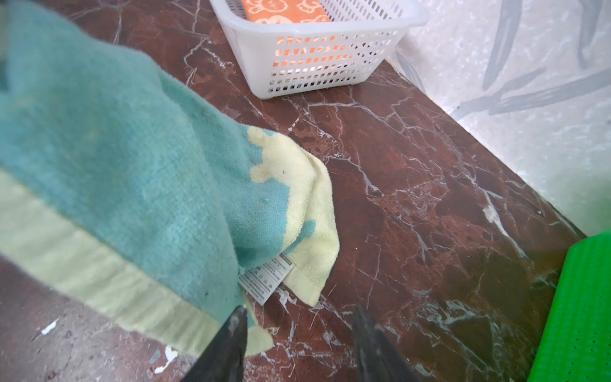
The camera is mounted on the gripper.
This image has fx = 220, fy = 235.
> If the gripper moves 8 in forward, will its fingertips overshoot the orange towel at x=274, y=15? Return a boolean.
False
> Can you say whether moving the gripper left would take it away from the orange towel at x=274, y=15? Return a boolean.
False
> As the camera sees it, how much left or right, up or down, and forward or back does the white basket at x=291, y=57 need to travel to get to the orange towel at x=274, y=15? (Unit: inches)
left 1.2, then up 4.9, then forward 4.1
